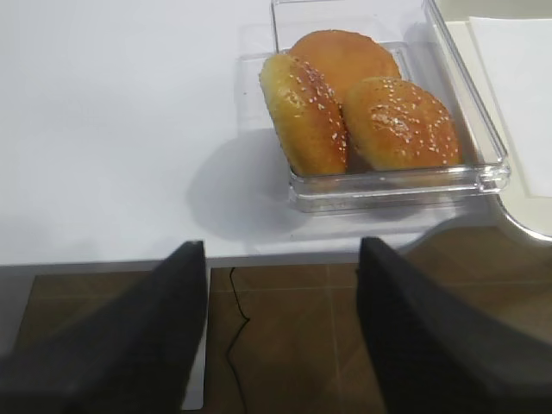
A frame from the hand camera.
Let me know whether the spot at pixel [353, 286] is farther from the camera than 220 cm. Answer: no
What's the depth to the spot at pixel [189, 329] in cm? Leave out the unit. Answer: 10.4
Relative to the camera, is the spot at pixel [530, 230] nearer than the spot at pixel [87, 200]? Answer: yes
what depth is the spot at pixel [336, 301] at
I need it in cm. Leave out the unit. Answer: 108.2
